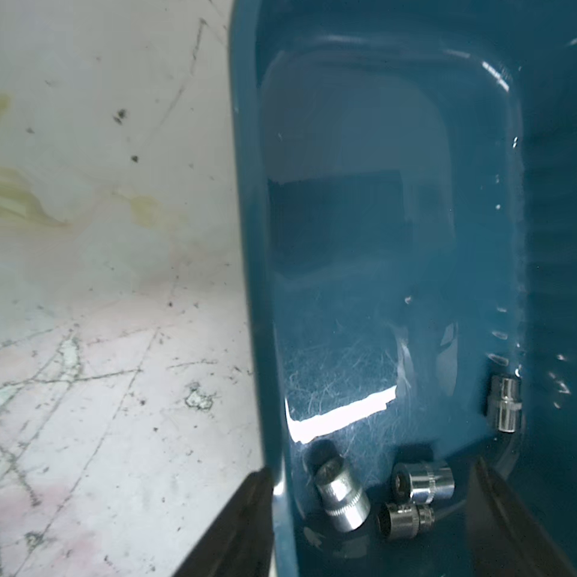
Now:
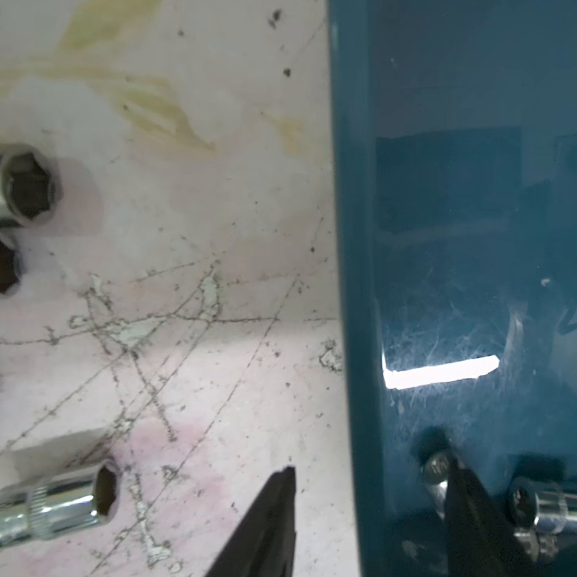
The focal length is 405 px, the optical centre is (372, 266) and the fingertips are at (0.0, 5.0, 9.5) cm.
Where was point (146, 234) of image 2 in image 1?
out of view
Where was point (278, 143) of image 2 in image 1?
[131, 216]
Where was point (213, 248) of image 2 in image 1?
[71, 313]
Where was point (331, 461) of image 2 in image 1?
[204, 495]
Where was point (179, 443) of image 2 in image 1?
[43, 506]
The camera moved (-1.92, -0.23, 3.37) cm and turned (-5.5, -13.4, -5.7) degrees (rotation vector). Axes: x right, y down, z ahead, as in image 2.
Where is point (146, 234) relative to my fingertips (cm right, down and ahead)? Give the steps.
Same point in image 1: out of view, so can't triangulate
Depth by eye ≈ 12.1 cm
Right of the camera = (x - centre x) · depth / focal length = (146 - 372) · 12.1 / 405 = -6.8 cm
Down from the camera = (y - centre y) · depth / focal length = (234 - 266) · 12.1 / 405 = -1.0 cm
Offset = (right, down, depth) - fingertips = (-6.8, -1.0, 12.1) - (0.0, 5.0, 9.5) = (-6.8, -6.0, 2.6) cm
Would closing now pinch that exact spot? no
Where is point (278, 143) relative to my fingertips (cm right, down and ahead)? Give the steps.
Same point in image 1: (131, 216)
Lens distortion: small
Without the rotation = (131, 216) rotated by (5.5, 13.4, 5.7) degrees = (250, 165)
Shift in x = 250 - 278 = -28 px
Pixels from centre = 250 - 372 = -122 px
Depth = (focal length · move right - pixels from centre · move ahead) / shift = (405 · (-1.92) - (-122) · 3.37) / (-28) = (-777.6 - (-411.14)) / (-28) = -366.46 / (-28) = 13.1 cm
Right of the camera ≈ -3.0 cm
Down from the camera ≈ -3.7 cm
Offset = (right, down, depth) - fingertips = (-3.0, -3.7, 13.1) - (0.0, 5.0, 9.5) = (-3.0, -8.7, 3.6) cm
Would closing now pinch that exact spot? no
